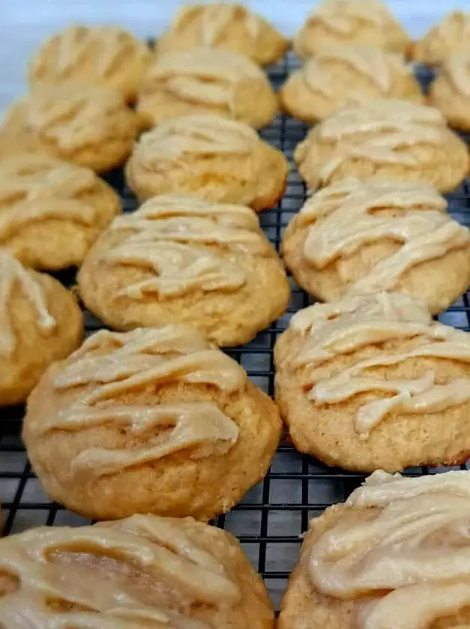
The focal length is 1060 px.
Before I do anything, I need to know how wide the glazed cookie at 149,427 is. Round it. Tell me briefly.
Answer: The glazed cookie at 149,427: about 6 centimetres.
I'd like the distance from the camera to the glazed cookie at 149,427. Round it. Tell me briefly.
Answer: Estimated at 26 centimetres.
